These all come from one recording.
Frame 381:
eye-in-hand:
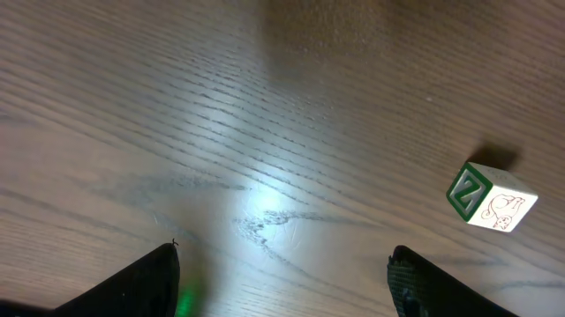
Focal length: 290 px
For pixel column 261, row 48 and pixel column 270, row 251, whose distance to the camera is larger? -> pixel column 270, row 251
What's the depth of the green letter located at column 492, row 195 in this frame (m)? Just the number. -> 0.166
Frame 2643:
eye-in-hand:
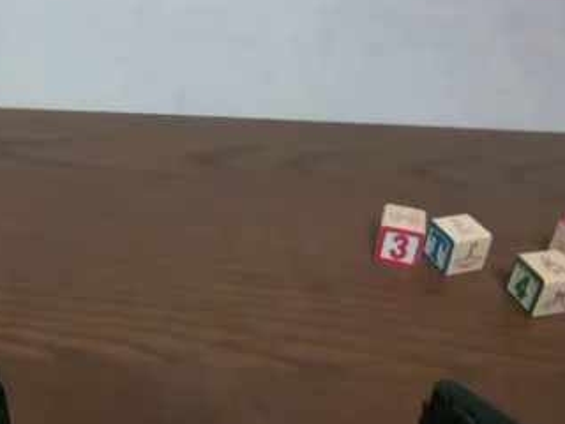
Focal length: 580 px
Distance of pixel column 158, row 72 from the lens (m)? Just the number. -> 0.565
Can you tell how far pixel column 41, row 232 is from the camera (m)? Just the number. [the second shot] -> 0.401
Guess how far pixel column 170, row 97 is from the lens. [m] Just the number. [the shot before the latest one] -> 0.173
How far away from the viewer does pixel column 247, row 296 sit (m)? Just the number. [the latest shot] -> 0.365
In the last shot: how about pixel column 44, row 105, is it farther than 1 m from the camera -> No
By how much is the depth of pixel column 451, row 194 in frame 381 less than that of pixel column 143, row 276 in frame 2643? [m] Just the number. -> 0.174
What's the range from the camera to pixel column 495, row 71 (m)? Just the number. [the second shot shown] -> 0.585
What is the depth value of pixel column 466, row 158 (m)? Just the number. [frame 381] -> 0.189
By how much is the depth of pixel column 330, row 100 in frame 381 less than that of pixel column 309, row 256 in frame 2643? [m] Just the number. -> 0.234
